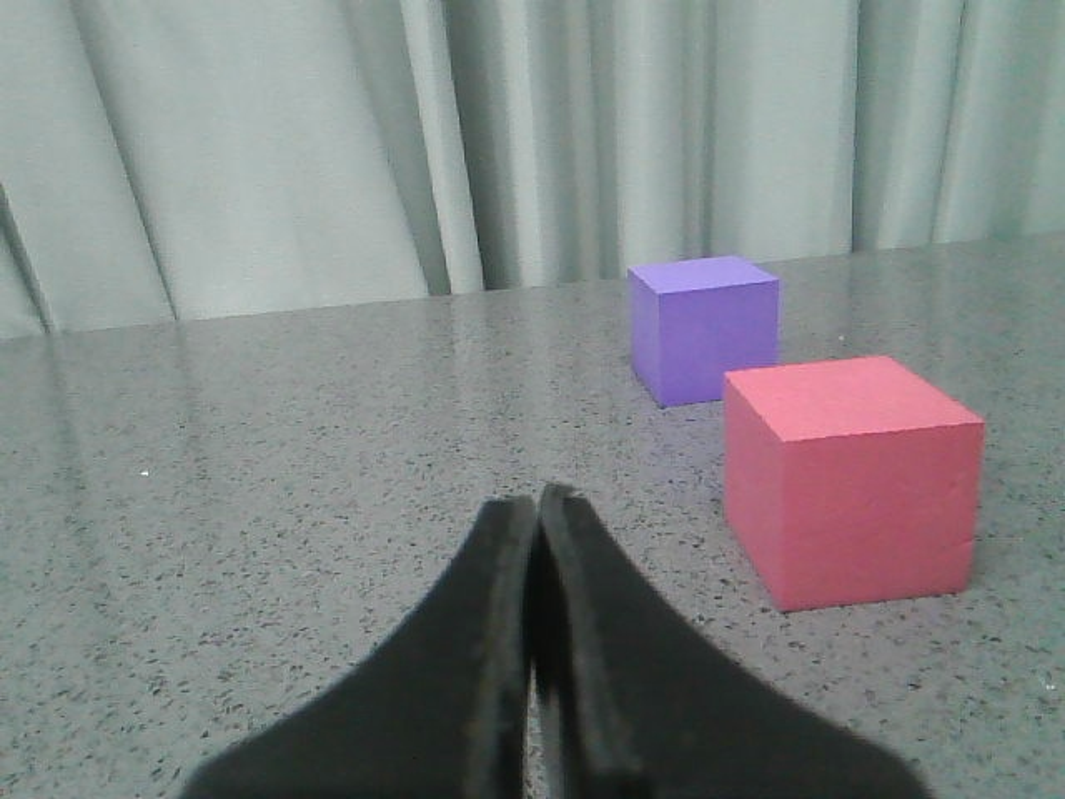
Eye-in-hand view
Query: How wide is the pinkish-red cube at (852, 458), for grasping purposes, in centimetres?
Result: 8.4 cm
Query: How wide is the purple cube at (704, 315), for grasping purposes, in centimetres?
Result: 7.7 cm
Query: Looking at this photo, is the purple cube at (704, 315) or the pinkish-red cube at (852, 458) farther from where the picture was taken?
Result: The purple cube
